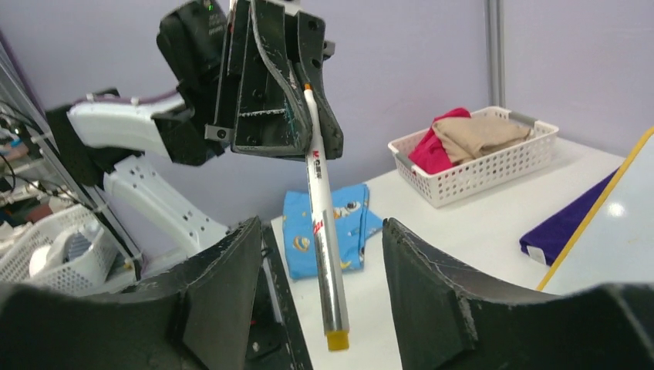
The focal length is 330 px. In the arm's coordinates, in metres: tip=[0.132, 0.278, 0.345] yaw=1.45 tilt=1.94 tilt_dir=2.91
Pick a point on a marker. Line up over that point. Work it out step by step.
Marker: pixel (328, 257)
Where the gripper would land: (322, 225)
Gap right in the picture ≈ -0.001 m
Gap up in the picture ≈ -0.011 m
Picture right, in the arm's axes = (cos(yaw), sin(yaw)) = (cos(1.45), sin(1.45)) = (0.121, 0.993)
Picture up, in the arm's axes = (-sin(yaw), cos(yaw)) = (-0.993, 0.121)
Move = gap right × picture right + gap up × picture up = -0.001 × (0.121, 0.993) + (-0.011) × (-0.993, 0.121) = (0.011, -0.002) m
Target = tip + move = (0.132, 0.278) + (0.011, -0.002) = (0.143, 0.276) m
Length of the move = √(0.011² + (-0.002)²) = 0.011 m
Lined up before moving (within 0.02 m)? 0.011 < 0.02, so yes
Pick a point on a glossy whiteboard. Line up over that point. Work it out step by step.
Glossy whiteboard: pixel (607, 254)
Where the gripper would land: (322, 225)
Gap right in the picture ≈ 0.233 m
Gap up in the picture ≈ 0.126 m, ignoring height (the point only appears below the landing spot because of the viewpoint)
Picture right, in the arm's axes = (cos(yaw), sin(yaw)) = (cos(1.45), sin(1.45)) = (0.121, 0.993)
Picture up, in the arm's axes = (-sin(yaw), cos(yaw)) = (-0.993, 0.121)
Move = gap right × picture right + gap up × picture up = 0.233 × (0.121, 0.993) + 0.126 × (-0.993, 0.121) = (-0.097, 0.247) m
Target = tip + move = (0.132, 0.278) + (-0.097, 0.247) = (0.035, 0.525) m
Length of the move = √((-0.097)² + 0.247²) = 0.265 m
Lined up before moving (within 0.02 m)? 0.265 ≥ 0.02, so no
